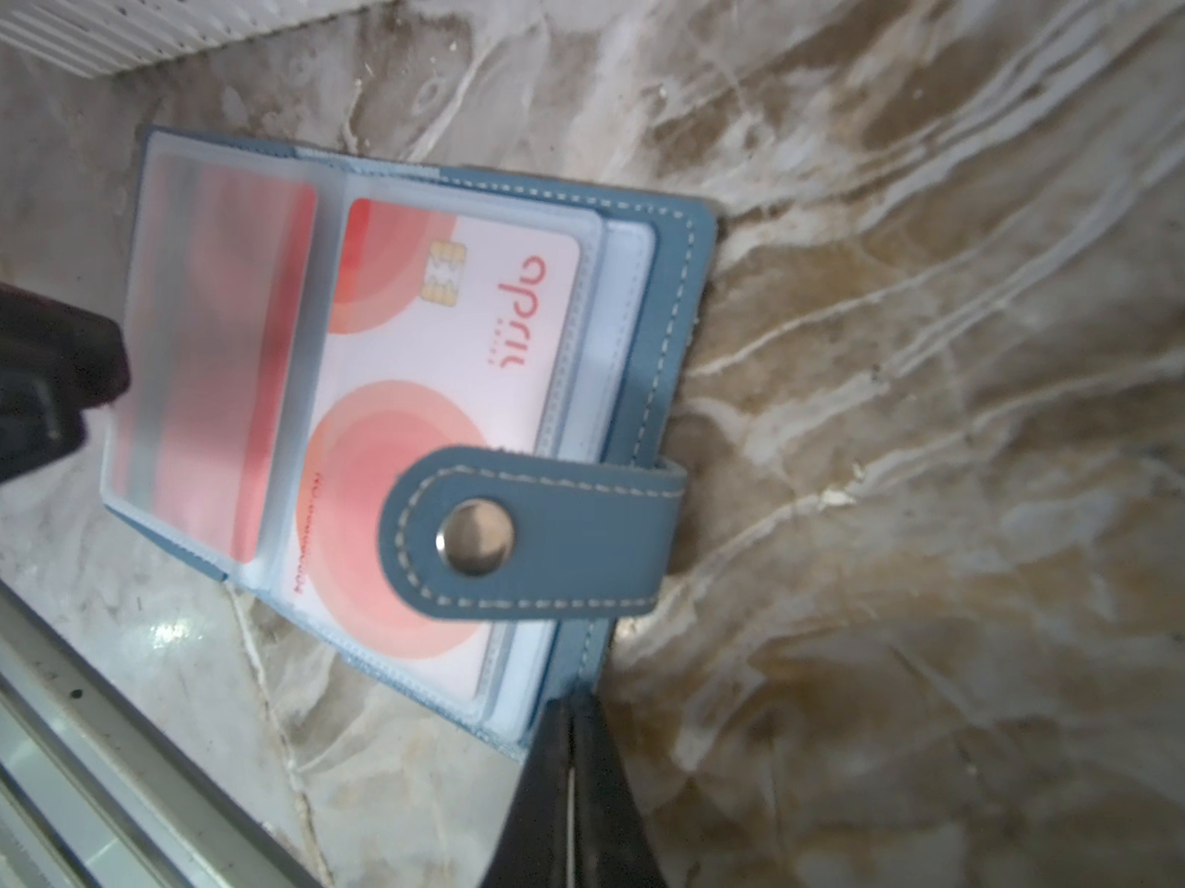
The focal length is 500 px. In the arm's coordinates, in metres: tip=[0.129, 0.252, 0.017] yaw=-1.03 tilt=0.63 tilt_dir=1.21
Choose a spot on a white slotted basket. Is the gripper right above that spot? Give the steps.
White slotted basket: pixel (96, 38)
Spot straight below the gripper: (576, 714)
Gap right in the picture ≈ -0.127 m
Gap up in the picture ≈ 0.151 m
Picture right, in the arm's axes = (cos(yaw), sin(yaw)) = (cos(-1.03), sin(-1.03)) = (0.515, -0.857)
Picture up, in the arm's axes = (-sin(yaw), cos(yaw)) = (0.857, 0.515)
Move = gap right * picture right + gap up * picture up = -0.127 * (0.515, -0.857) + 0.151 * (0.857, 0.515) = (0.064, 0.187) m
Target = tip + move = (0.129, 0.252) + (0.064, 0.187) = (0.193, 0.439) m
Distance to move = sqrt(0.064^2 + 0.187^2) = 0.198 m
Lined up (within 0.02 m)? 0.198 >= 0.02, so no
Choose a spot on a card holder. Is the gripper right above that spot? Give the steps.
Card holder: pixel (644, 285)
Spot straight below the gripper: (576, 714)
Gap right in the picture ≈ 0.016 m
Gap up in the picture ≈ 0.075 m
Picture right, in the arm's axes = (cos(yaw), sin(yaw)) = (cos(-1.03), sin(-1.03)) = (0.515, -0.857)
Picture up, in the arm's axes = (-sin(yaw), cos(yaw)) = (0.857, 0.515)
Move = gap right * picture right + gap up * picture up = 0.016 * (0.515, -0.857) + 0.075 * (0.857, 0.515) = (0.073, 0.025) m
Target = tip + move = (0.129, 0.252) + (0.073, 0.025) = (0.202, 0.277) m
Distance to move = sqrt(0.073^2 + 0.025^2) = 0.077 m
Lined up (within 0.02 m)? 0.077 >= 0.02, so no
